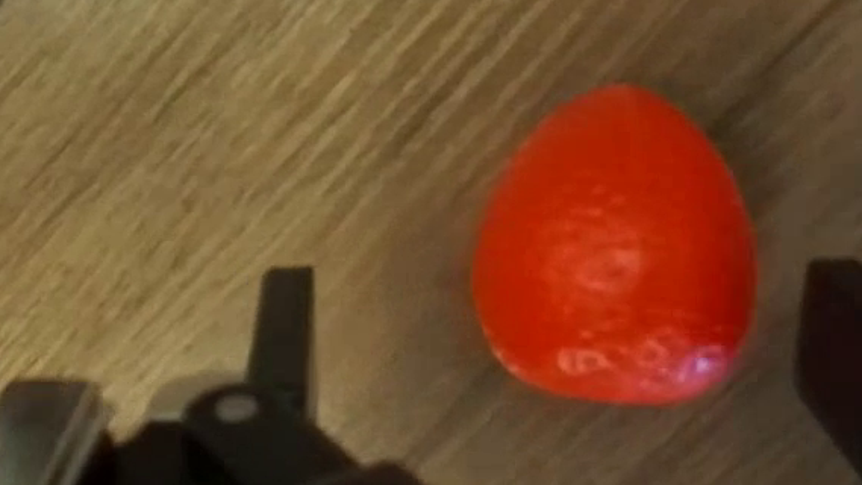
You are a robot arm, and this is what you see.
Query: Can you estimate how wide the orange ball at column 617, row 246 actually is (centimeters)?
Result: 4.1
